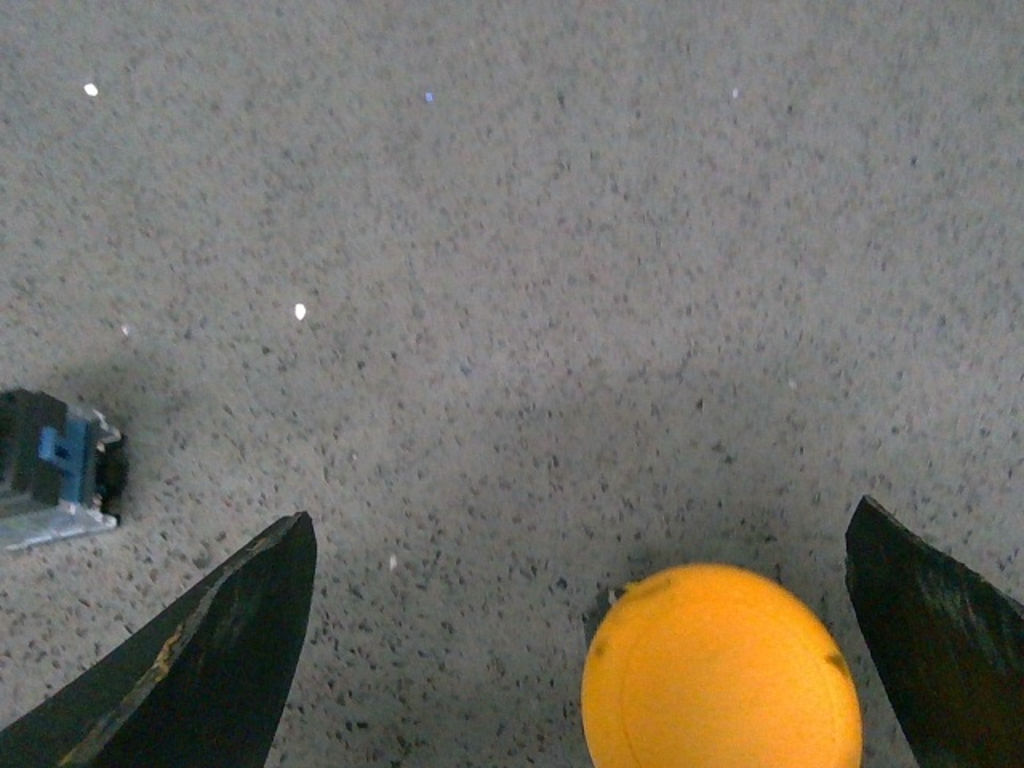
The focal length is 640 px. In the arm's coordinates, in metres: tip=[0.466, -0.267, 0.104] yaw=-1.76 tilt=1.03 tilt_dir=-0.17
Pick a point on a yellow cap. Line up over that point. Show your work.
Yellow cap: at (712, 671)
Spot straight below the gripper: (557, 596)
Gap right in the picture ≈ 0.017 m
Gap up in the picture ≈ -0.024 m
Picture right, in the arm's axes = (cos(yaw), sin(yaw)) = (cos(-1.76), sin(-1.76)) = (-0.188, -0.982)
Picture up, in the arm's axes = (-sin(yaw), cos(yaw)) = (0.982, -0.188)
Move = gap right × picture right + gap up × picture up = 0.017 × (-0.188, -0.982) + (-0.024) × (0.982, -0.188) = (-0.027, -0.012) m
Target = tip + move = (0.466, -0.267) + (-0.027, -0.012) = (0.439, -0.279) m
Length of the move = √((-0.027)² + (-0.012)²) = 0.030 m
Lined up before moving (within 0.02 m)? 0.030 ≥ 0.02, so no
